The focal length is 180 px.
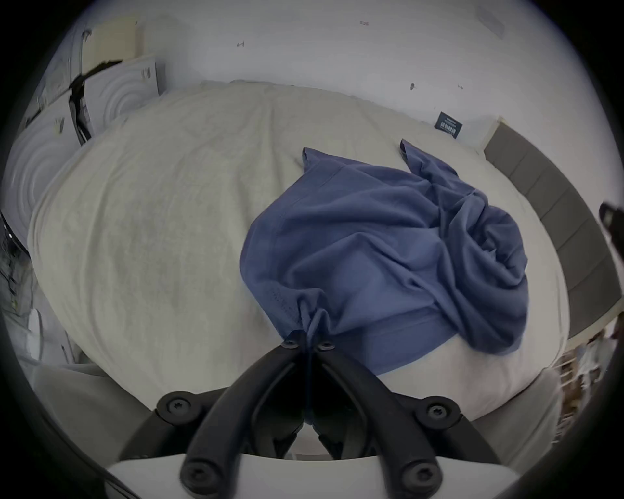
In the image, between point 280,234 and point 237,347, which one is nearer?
point 237,347

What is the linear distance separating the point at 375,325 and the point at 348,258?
0.057 m

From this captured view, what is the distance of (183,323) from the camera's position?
10.6cm

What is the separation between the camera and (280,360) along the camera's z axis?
7.2 centimetres

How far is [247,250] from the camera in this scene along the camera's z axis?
13.7cm

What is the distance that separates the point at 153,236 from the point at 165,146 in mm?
203

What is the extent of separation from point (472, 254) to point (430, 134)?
61.5cm

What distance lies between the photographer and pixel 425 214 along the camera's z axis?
7.60 inches

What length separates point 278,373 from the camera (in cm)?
6.4

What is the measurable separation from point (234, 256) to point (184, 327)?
68 mm

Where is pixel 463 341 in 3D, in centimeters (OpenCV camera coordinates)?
(15.9, 9.6, 13.6)

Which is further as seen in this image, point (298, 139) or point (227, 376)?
point (298, 139)

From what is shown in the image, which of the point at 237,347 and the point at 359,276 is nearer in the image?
the point at 237,347

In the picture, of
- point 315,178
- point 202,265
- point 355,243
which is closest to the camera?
point 202,265

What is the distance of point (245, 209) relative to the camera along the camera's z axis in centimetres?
16.1

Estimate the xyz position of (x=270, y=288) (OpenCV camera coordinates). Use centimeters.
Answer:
(-2.9, 2.6, 12.2)

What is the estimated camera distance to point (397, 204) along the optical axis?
0.603 ft

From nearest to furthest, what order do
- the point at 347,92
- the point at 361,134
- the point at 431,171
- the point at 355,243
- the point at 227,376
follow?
1. the point at 227,376
2. the point at 355,243
3. the point at 431,171
4. the point at 361,134
5. the point at 347,92

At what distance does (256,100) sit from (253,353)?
0.543m

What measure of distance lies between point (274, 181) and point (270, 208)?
0.155ft

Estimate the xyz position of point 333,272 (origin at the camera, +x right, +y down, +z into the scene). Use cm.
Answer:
(1.6, 1.7, 14.0)

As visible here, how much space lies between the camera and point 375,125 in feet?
1.221

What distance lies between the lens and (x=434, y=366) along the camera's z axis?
0.123 m
